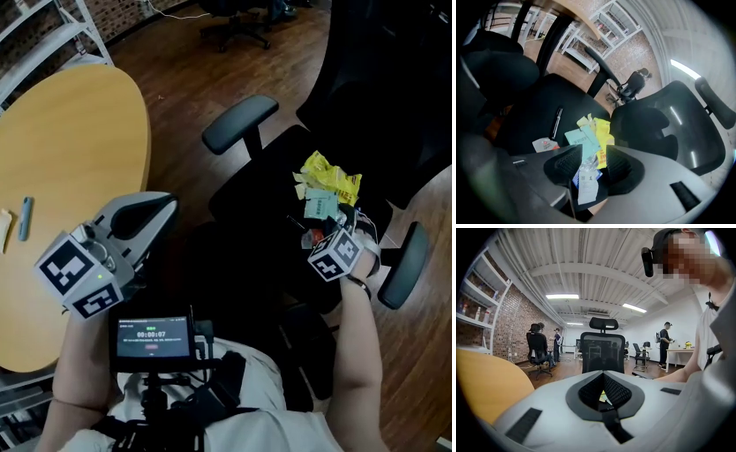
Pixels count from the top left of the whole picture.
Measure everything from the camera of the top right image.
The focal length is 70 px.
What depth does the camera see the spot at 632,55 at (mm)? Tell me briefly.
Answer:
The spot at 632,55 is at a depth of 1702mm.
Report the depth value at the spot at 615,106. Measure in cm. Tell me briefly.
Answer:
The z-distance from the camera to the spot at 615,106 is 187.9cm.
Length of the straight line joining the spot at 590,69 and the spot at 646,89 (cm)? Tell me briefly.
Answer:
The segment joining the spot at 590,69 and the spot at 646,89 has a length of 284.6cm.
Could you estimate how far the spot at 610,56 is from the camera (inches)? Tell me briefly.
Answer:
The spot at 610,56 appears at a camera distance of 71.5in.
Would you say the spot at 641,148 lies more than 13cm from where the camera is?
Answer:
Yes.
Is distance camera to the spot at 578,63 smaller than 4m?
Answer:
Yes.
